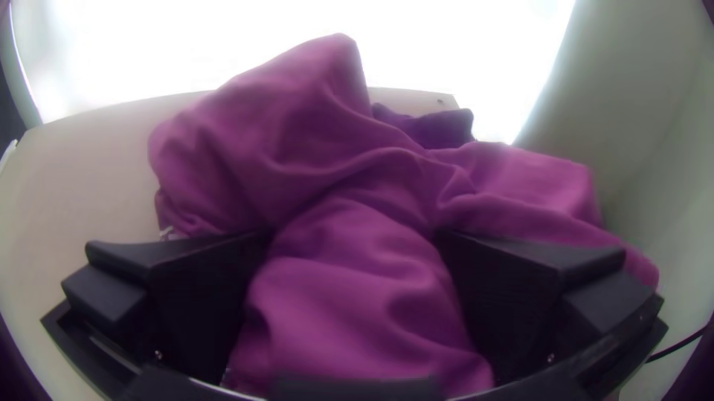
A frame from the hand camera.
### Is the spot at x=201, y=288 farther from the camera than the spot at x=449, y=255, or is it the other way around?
the spot at x=449, y=255

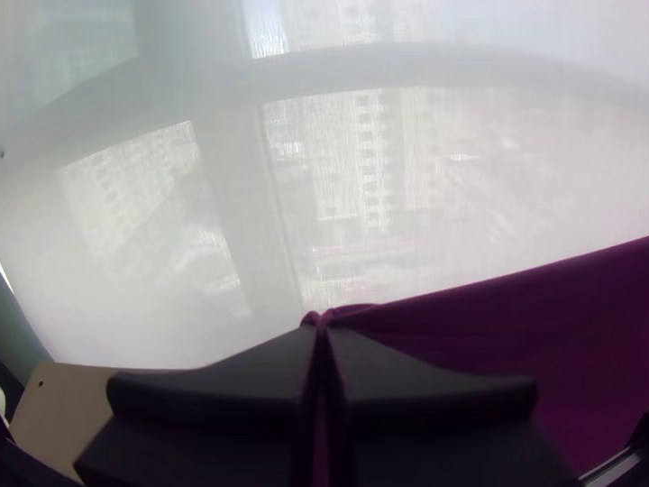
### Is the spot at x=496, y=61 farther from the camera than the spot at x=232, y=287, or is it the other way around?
the spot at x=232, y=287

